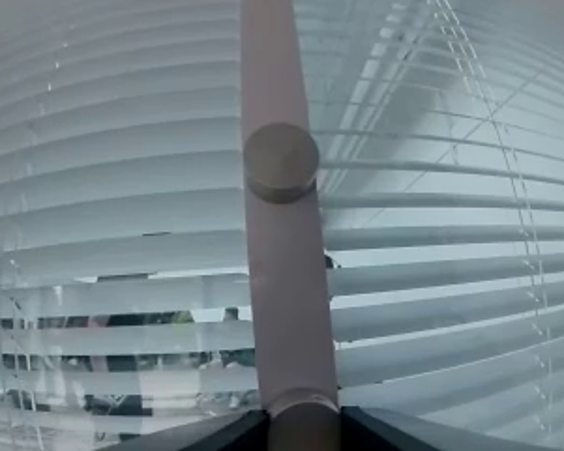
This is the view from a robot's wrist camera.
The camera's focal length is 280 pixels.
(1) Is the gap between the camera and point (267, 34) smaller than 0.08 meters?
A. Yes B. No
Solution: B. No
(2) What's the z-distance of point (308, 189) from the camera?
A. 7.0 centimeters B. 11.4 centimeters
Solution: B. 11.4 centimeters
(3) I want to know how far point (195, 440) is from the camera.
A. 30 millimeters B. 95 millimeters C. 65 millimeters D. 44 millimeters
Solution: C. 65 millimeters
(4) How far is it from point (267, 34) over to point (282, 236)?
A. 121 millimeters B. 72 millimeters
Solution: A. 121 millimeters
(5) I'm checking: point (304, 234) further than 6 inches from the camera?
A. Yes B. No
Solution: B. No
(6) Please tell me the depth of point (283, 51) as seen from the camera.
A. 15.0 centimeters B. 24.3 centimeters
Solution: A. 15.0 centimeters
